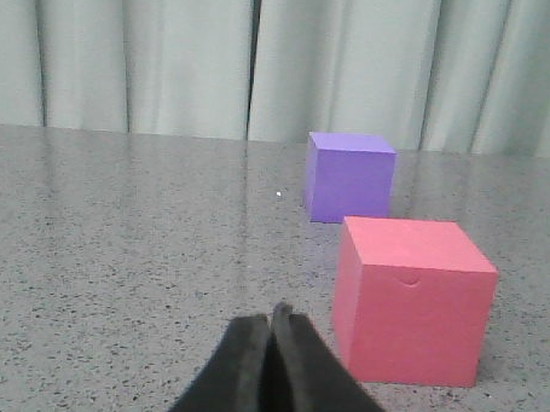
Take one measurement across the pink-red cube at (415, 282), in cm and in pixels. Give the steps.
Actual span: about 8.0 cm
Edge pixels: (409, 382), (419, 222)
Span in the image = sqrt((419 - 409)^2 + (382 - 222)^2) = 160 px
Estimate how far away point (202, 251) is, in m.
0.40
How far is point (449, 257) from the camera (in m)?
0.27
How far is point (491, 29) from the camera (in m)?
0.66
